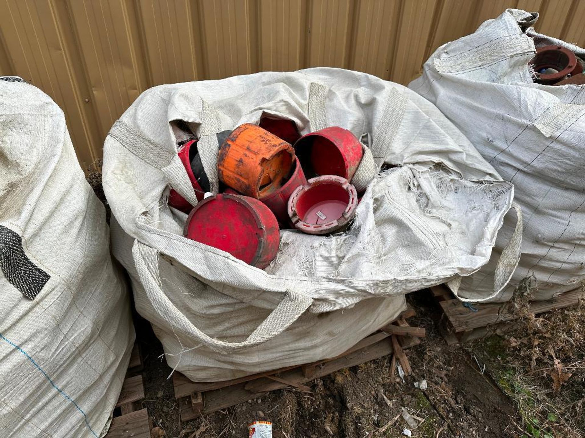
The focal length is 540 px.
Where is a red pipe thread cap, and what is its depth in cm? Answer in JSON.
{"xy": [235, 227], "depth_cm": 132.3}
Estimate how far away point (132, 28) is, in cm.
174.6
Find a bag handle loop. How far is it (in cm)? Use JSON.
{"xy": [190, 329], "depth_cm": 115.2}
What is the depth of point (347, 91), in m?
1.71
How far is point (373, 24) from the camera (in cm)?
202.9
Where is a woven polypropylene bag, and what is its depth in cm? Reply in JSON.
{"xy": [305, 270], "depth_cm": 133.9}
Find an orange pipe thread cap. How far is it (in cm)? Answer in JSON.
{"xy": [254, 161], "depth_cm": 134.7}
